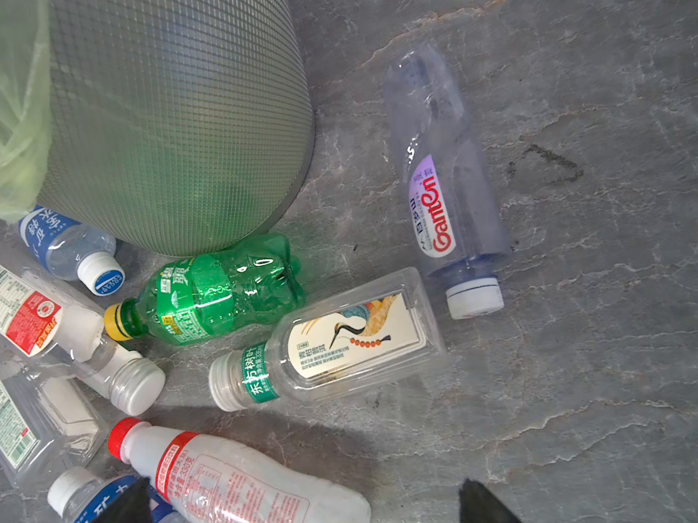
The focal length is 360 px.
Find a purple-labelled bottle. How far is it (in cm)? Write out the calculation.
Location: (440, 184)
Edge pixels: (413, 47), (480, 315)
Apparent size = √((480 - 413)² + (315 - 47)²) = 276 px
Real size ≈ 18.5 cm
Depth = focal length × real size / apparent size = 360 × 18.5 / 276 = 24.1 cm
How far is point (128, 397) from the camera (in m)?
0.28
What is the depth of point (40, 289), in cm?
29.0
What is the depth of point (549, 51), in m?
0.28
